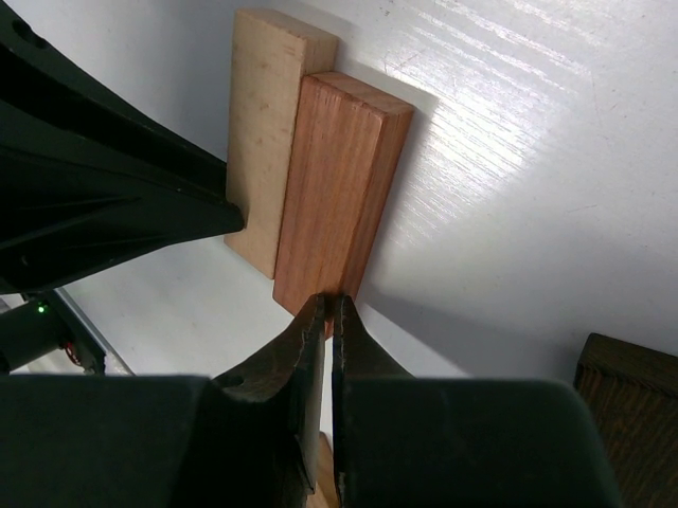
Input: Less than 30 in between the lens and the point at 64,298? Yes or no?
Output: Yes.
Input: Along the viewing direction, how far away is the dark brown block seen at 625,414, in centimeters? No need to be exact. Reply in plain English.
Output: The camera sees the dark brown block seen at 625,414 at a depth of 9 cm.
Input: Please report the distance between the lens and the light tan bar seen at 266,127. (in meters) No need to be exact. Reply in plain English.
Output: The light tan bar seen at 266,127 sits 0.13 m from the camera.
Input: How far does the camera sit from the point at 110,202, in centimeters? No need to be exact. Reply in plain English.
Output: The range from the camera to the point at 110,202 is 12 cm.
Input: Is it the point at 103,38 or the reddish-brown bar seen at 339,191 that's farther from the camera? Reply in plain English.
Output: Comparing how far the point at 103,38 and the reddish-brown bar seen at 339,191 are from the camera, the farther is the point at 103,38.
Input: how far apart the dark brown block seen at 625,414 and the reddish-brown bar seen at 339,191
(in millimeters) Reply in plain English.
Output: The distance separating the dark brown block seen at 625,414 and the reddish-brown bar seen at 339,191 is roughly 90 mm.
